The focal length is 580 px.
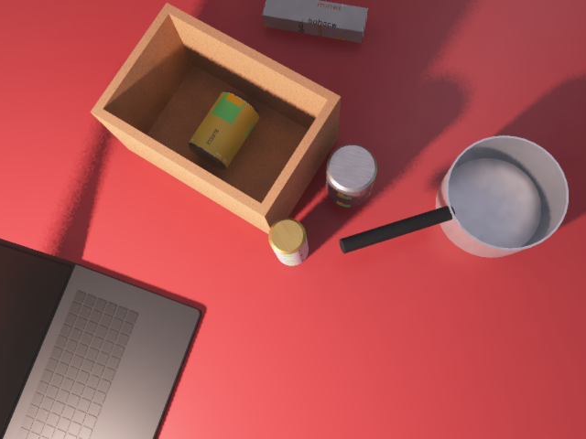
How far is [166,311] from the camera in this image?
3.023 ft

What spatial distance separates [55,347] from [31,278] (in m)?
0.131

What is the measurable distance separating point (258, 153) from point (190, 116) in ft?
0.451

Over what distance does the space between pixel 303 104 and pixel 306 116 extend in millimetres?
44

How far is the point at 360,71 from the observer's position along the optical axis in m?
0.998

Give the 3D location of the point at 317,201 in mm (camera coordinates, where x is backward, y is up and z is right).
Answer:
(-957, 29, 40)

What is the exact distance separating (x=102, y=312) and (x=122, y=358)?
81mm

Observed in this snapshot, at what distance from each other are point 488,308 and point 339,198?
285 mm

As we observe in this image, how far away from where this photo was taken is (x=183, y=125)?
0.993 m

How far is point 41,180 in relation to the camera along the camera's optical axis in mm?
990

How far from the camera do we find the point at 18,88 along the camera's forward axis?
3.374ft

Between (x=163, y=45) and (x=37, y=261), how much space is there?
38.2 centimetres

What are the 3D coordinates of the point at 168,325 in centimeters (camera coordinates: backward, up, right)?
(-91.7, -16.9, -20.0)

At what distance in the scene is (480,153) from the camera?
924 mm

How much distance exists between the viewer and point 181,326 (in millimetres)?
915

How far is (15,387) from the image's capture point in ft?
2.914

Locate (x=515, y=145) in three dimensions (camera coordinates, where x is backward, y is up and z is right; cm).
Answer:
(-88.5, 11.1, 33.4)

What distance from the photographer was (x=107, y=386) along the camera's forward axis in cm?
90.1
